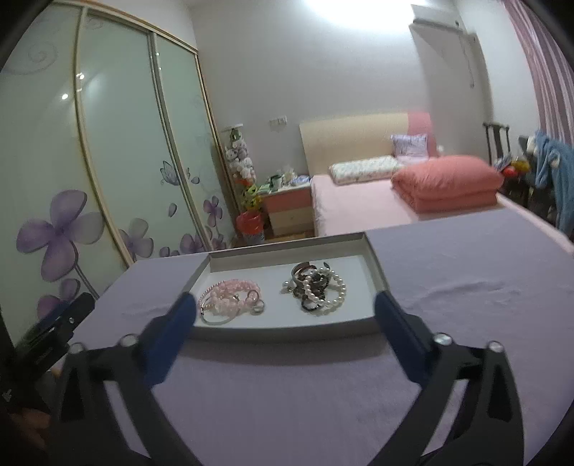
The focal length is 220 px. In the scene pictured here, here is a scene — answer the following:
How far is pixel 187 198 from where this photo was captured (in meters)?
1.54

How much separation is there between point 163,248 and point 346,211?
1147 millimetres

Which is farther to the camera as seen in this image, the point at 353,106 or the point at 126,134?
the point at 353,106

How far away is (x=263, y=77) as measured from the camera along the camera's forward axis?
1.82 m

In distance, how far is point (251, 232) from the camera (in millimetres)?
2069

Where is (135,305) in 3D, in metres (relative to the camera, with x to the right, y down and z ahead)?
(-0.326, 0.154, 0.377)

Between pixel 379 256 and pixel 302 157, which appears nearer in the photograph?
pixel 379 256

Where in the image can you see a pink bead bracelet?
[231,296]

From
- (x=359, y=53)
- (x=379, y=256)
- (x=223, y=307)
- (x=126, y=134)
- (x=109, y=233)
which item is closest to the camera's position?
(x=223, y=307)

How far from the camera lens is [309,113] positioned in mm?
1956

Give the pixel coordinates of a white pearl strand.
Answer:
(332,294)

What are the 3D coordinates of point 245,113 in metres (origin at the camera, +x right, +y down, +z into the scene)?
(-0.413, -1.235, 2.007)

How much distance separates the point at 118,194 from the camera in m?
0.87

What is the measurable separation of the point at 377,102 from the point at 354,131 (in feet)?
1.45

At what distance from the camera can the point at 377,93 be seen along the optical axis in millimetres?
1775

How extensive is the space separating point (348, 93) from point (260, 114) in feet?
3.00

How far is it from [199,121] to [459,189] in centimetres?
213.5

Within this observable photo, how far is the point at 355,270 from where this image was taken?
0.35 m

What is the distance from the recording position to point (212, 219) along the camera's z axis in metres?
1.86
